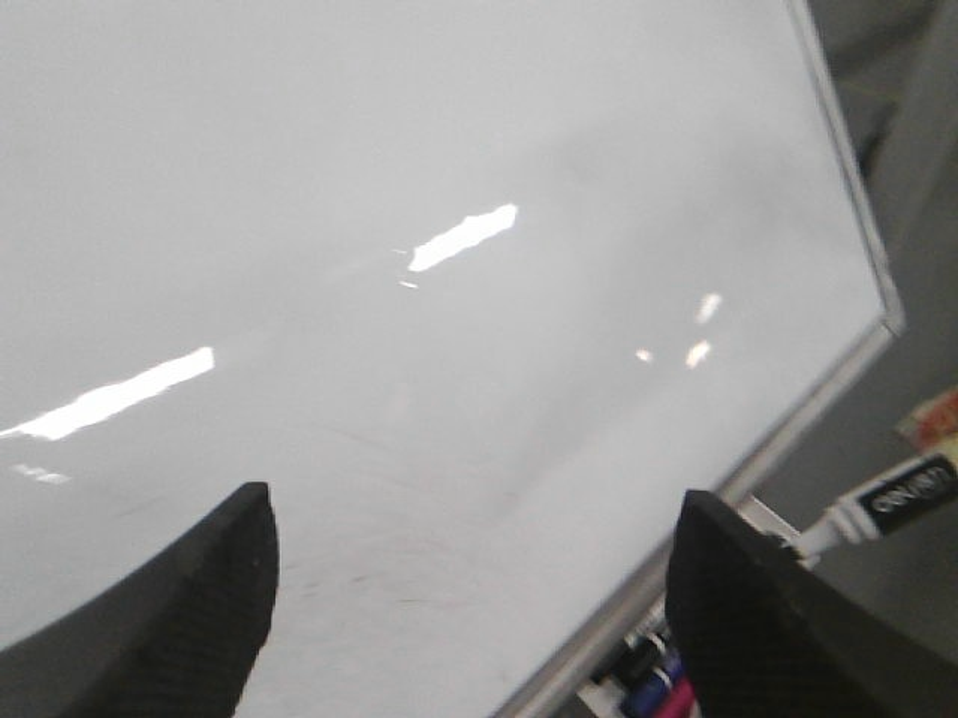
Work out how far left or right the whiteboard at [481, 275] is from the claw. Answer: The arm's lateral step to align the jaws with the whiteboard is 0.4 centimetres right.
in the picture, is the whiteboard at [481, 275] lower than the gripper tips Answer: No.
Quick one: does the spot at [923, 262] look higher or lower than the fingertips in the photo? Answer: The spot at [923, 262] is higher in the photo.
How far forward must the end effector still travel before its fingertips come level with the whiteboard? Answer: In the pointing direction, the distance still to close between the jaws and the whiteboard is 20.0 centimetres.
